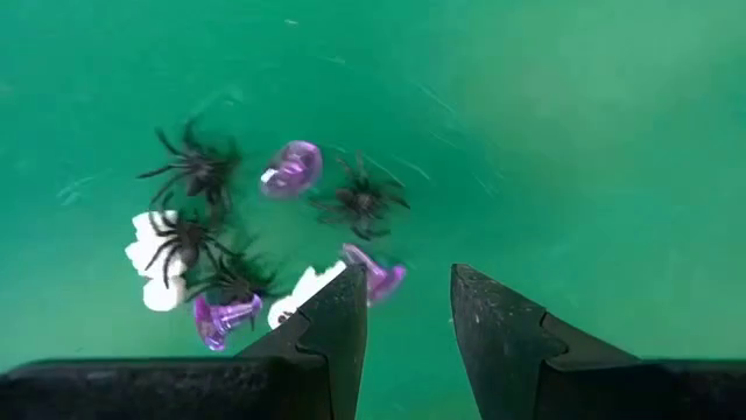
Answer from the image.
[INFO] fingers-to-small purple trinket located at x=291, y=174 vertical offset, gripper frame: 23mm up.
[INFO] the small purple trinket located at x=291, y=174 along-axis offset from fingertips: 32mm.
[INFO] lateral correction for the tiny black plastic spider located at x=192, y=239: 74mm left.
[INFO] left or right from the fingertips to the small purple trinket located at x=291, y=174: Left.
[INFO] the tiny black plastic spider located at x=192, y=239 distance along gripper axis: 22mm.
